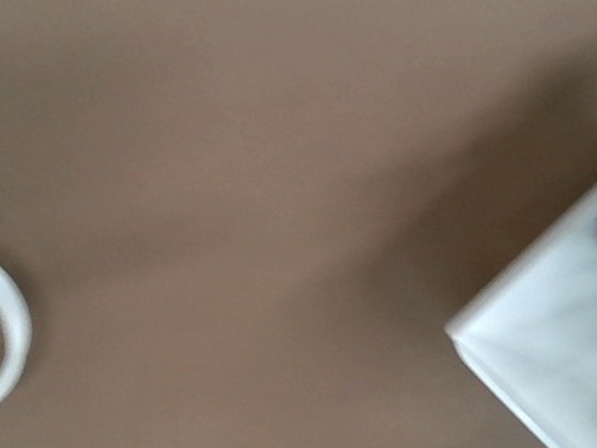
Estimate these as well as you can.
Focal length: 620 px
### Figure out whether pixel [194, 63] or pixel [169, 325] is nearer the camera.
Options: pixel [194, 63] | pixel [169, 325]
pixel [194, 63]

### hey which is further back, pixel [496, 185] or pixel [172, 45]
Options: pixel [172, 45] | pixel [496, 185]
pixel [496, 185]

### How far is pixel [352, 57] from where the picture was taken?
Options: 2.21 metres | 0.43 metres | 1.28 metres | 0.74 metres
0.43 metres

